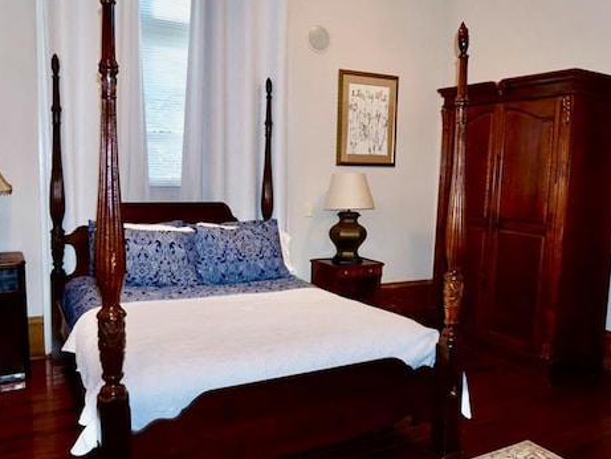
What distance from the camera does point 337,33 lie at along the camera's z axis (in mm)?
4501

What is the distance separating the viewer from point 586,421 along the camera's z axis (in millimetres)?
2941

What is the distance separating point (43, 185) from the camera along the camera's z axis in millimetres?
3639

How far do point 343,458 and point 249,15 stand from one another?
9.98 feet

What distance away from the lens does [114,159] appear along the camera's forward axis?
1889 mm

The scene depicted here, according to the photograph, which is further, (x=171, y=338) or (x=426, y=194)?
(x=426, y=194)

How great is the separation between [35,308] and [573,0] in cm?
426

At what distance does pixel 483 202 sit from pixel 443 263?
69cm

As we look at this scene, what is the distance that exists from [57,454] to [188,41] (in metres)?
2.74

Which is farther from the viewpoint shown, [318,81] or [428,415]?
[318,81]

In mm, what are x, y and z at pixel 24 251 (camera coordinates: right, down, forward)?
(-1808, 140, 3676)

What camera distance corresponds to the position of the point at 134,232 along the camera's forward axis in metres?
3.31

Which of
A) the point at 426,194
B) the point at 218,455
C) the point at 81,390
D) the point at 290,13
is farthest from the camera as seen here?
the point at 426,194

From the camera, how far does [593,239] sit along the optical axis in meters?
3.56

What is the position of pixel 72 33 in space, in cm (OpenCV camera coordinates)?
(-146, -123, 356)

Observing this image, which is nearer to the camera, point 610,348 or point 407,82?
point 610,348

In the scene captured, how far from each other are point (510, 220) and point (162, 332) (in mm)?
2541

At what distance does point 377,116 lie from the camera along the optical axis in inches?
187

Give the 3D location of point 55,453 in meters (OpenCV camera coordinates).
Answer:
(-1.12, 1.00, 2.56)

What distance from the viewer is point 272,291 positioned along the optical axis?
10.5ft

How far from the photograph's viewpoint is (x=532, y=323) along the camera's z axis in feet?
12.0

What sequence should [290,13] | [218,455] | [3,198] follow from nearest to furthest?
[218,455] < [3,198] < [290,13]

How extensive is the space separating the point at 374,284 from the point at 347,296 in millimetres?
243
